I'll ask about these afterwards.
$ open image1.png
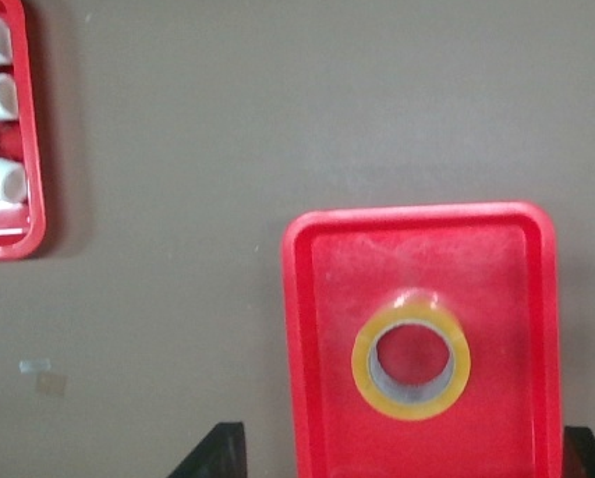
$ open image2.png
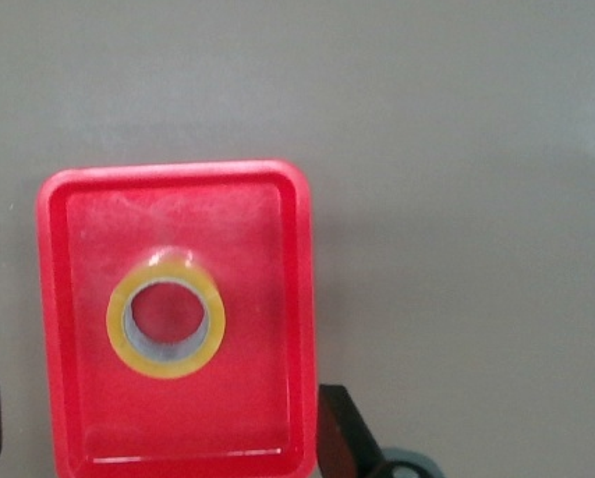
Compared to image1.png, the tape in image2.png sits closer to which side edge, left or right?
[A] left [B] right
A
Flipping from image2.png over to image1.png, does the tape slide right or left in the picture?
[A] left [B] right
B
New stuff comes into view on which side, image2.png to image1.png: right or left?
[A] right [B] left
B
